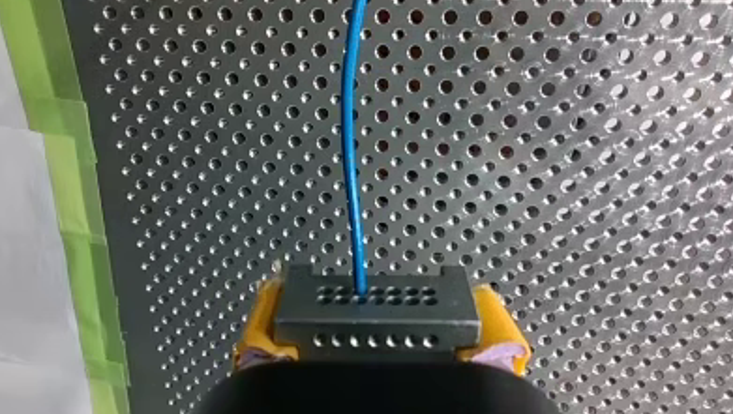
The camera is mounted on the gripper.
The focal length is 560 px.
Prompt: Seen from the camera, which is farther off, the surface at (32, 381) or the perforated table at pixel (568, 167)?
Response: surface at (32, 381)

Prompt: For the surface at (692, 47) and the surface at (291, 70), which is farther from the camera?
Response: surface at (291, 70)

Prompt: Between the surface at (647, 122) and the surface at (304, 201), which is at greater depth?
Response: surface at (304, 201)

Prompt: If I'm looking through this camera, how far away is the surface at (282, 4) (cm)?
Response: 34.9

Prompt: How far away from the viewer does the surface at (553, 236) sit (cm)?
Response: 37.5

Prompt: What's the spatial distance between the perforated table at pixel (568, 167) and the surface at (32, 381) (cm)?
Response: 52.2

